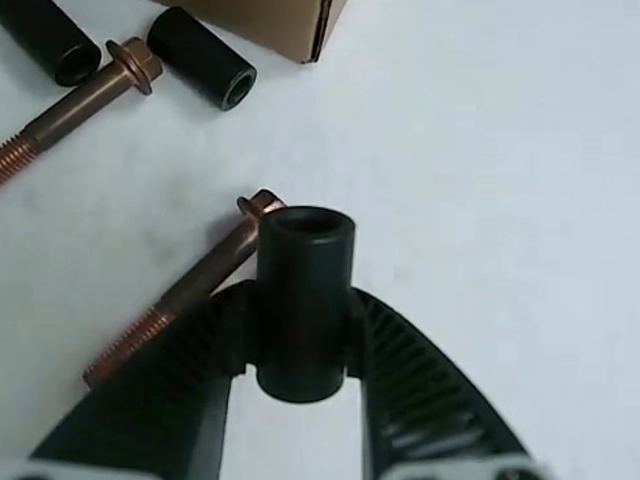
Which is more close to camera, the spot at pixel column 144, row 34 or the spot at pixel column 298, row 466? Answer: spot at pixel column 298, row 466
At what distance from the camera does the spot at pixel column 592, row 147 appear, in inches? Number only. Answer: 8
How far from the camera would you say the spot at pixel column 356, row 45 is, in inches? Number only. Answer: 8
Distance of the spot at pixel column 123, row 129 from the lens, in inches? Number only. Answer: 8
